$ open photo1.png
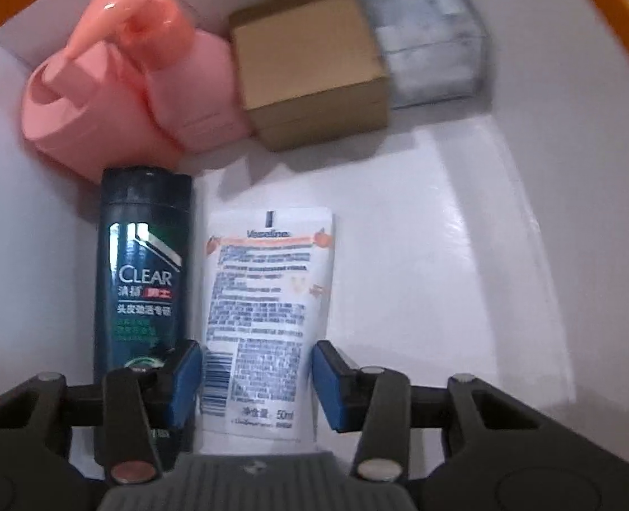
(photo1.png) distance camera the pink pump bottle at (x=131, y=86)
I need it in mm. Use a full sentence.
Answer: Along the camera's viewing axis, the pink pump bottle at (x=131, y=86) is 152 mm out.
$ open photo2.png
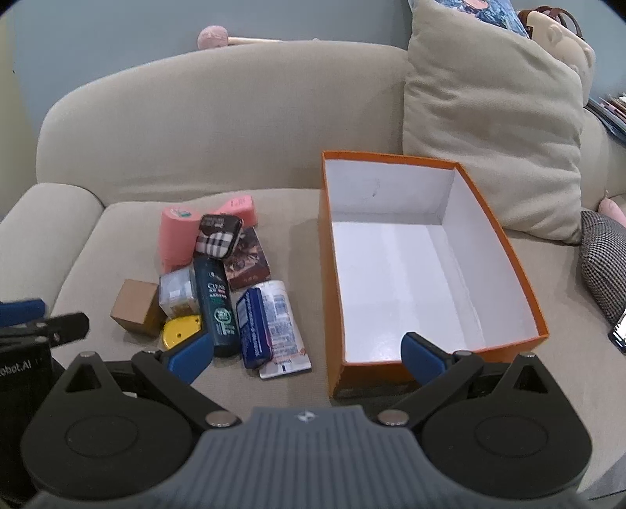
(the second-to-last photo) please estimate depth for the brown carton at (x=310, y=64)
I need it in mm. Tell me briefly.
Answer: The brown carton at (x=310, y=64) sits 149 mm from the camera.
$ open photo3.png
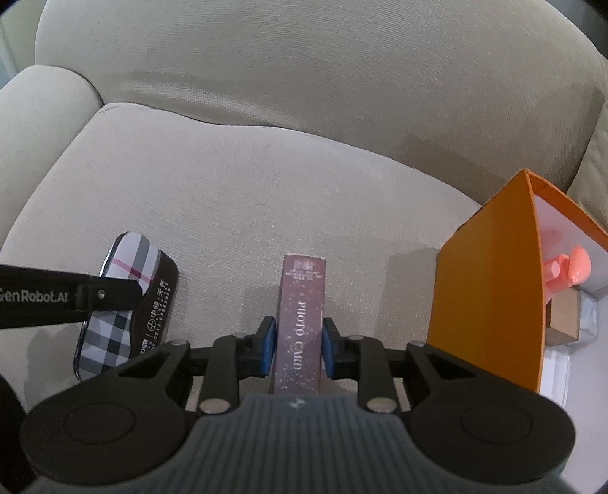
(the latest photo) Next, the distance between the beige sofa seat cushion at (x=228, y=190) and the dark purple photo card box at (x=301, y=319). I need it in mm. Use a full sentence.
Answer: Measured in 3D, the distance from the beige sofa seat cushion at (x=228, y=190) to the dark purple photo card box at (x=301, y=319) is 141 mm.
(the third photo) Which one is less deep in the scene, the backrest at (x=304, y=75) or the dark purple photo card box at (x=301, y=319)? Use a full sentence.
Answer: Checking the backrest at (x=304, y=75) against the dark purple photo card box at (x=301, y=319), the one with less depth is the dark purple photo card box.
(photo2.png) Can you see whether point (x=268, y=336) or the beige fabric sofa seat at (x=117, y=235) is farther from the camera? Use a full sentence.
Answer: Comparing the beige fabric sofa seat at (x=117, y=235) and point (x=268, y=336), the more distant object is the beige fabric sofa seat at (x=117, y=235).
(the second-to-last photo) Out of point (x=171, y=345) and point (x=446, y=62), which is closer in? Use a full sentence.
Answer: Between point (x=171, y=345) and point (x=446, y=62), the one that comes first in depth is point (x=171, y=345).
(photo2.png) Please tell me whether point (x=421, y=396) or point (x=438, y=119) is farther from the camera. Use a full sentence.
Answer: Of point (x=421, y=396) and point (x=438, y=119), the camera is farther from point (x=438, y=119).
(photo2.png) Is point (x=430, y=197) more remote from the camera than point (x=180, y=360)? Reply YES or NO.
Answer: YES.
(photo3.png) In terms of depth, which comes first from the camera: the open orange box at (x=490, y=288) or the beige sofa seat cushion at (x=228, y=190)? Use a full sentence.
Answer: The nearer to the camera, of the open orange box at (x=490, y=288) and the beige sofa seat cushion at (x=228, y=190), is the open orange box.
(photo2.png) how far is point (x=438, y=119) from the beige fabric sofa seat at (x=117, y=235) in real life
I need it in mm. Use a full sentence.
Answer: The estimated distance from point (x=438, y=119) to the beige fabric sofa seat at (x=117, y=235) is 591 mm.
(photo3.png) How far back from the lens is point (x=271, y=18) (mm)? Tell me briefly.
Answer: Point (x=271, y=18) has a depth from the camera of 193 mm.
